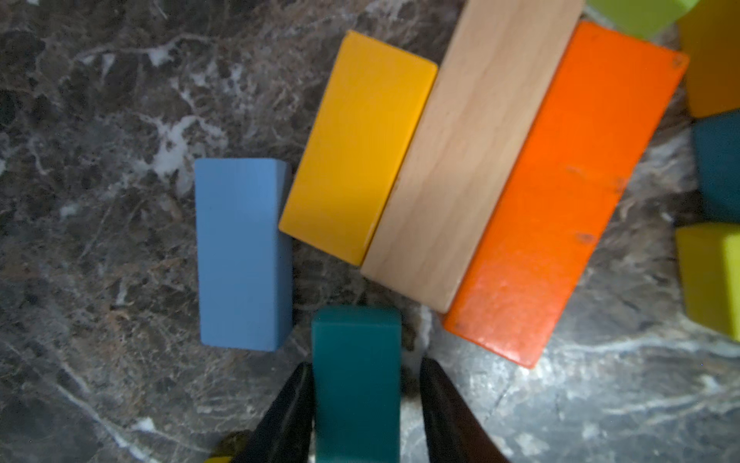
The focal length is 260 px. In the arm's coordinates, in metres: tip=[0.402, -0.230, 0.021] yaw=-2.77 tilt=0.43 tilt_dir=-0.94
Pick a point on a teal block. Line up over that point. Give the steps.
Teal block: pixel (357, 381)
Spot straight below the gripper: (363, 371)
Error right in the image ≈ -0.001 m
Error up in the image ≈ 0.004 m
Image right, in the arm's axes = (cos(yaw), sin(yaw)) = (cos(-2.77), sin(-2.77)) = (-0.932, -0.363)
Image up, in the arm's axes = (-sin(yaw), cos(yaw)) = (0.363, -0.932)
Move = error right × image right + error up × image up = -0.001 × (-0.932, -0.363) + 0.004 × (0.363, -0.932) = (0.002, -0.003) m
New position = tip + move = (0.402, -0.230) + (0.002, -0.003) = (0.404, -0.233) m
Length of the move = √(0.002² + (-0.003)²) = 0.004 m
Already lined up (within 0.02 m)? 0.004 < 0.02, so yes
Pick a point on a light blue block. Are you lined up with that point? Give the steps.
Light blue block: pixel (240, 253)
Spot straight below the gripper: (363, 371)
Error right in the image ≈ -0.039 m
Error up in the image ≈ 0.042 m
Image right, in the arm's axes = (cos(yaw), sin(yaw)) = (cos(-2.77), sin(-2.77)) = (-0.932, -0.363)
Image up, in the arm's axes = (-sin(yaw), cos(yaw)) = (0.363, -0.932)
Move = error right × image right + error up × image up = -0.039 × (-0.932, -0.363) + 0.042 × (0.363, -0.932) = (0.052, -0.025) m
New position = tip + move = (0.402, -0.230) + (0.052, -0.025) = (0.454, -0.255) m
Length of the move = √(0.052² + (-0.025)²) = 0.058 m
Lined up (within 0.02 m)? 0.058 ≥ 0.02, so no
